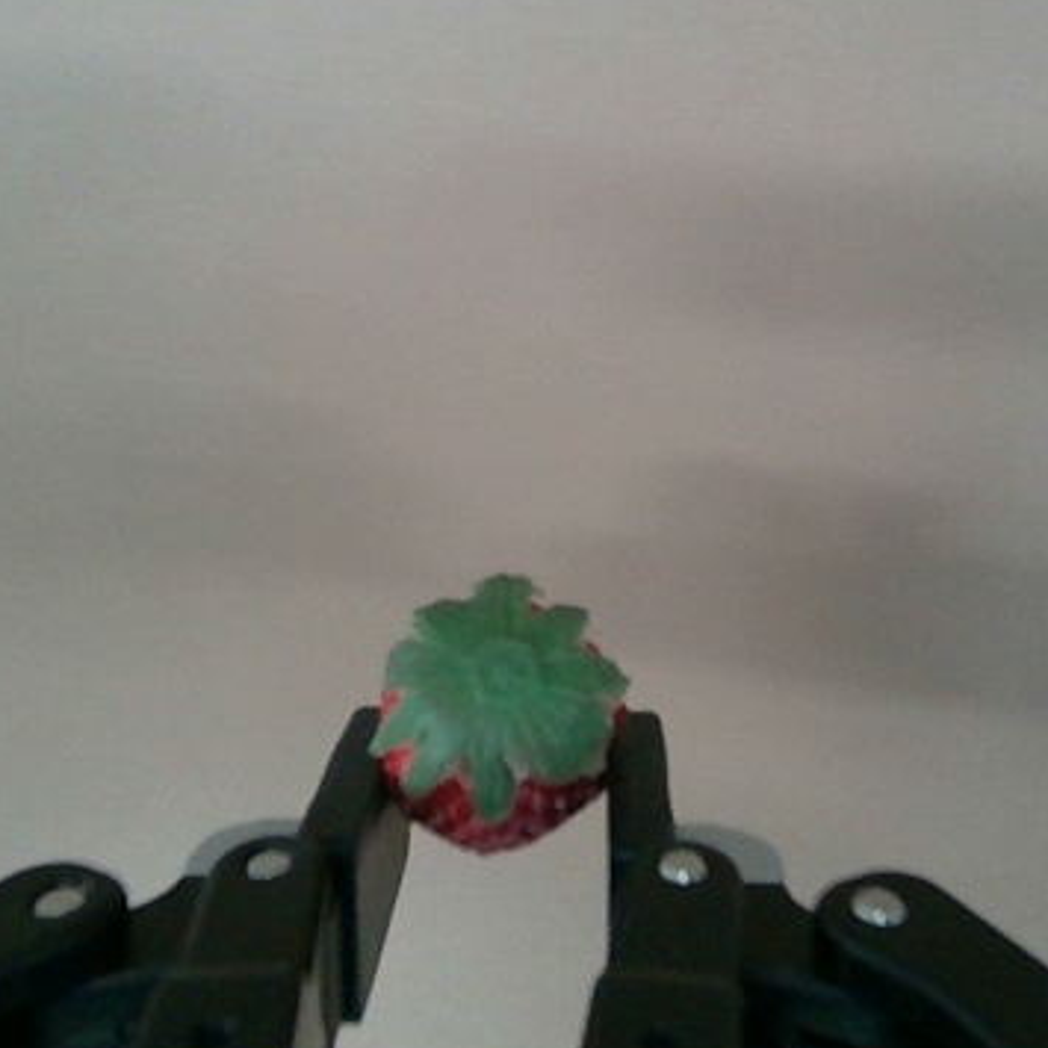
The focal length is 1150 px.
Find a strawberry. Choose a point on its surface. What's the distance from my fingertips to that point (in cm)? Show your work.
Where the fingertips would meet: pixel (510, 780), depth: about 16.4 cm
Strawberry: pixel (503, 707), depth: about 13.4 cm
Ahead = object depth - fingertip depth = 13.4 - 16.4 = -3.0 cm
Right of the fingertips: about 0.1 cm
Down from the fingertips: about -2.0 cm
Straight-line distance = sqrt(ahead^2 + right^2 + down^2) = sqrt((-3.0)^2 + 0.1^2 + (-2.0)^2) = 3.6 cm
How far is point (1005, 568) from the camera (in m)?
0.258
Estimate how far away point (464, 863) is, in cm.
30.2
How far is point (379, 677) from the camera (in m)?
0.288
